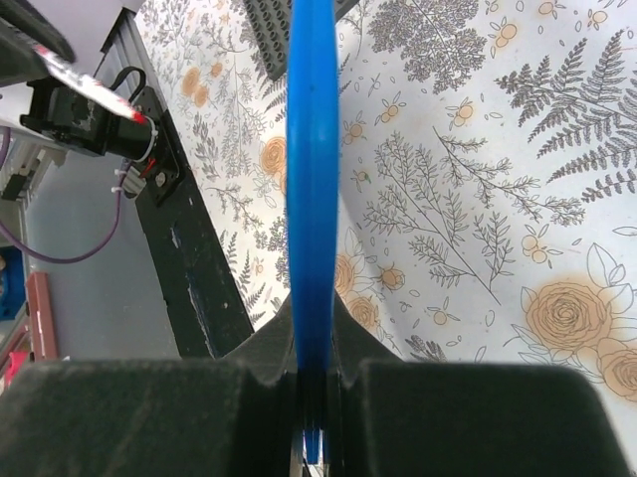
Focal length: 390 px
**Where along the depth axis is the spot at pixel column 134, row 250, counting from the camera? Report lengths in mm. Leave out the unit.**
558

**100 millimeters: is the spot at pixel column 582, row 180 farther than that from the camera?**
Yes

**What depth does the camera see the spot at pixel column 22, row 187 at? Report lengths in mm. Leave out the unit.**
955

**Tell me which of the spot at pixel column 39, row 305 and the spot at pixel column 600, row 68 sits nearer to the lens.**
spot at pixel column 600, row 68

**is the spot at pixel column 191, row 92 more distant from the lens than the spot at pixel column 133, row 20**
No

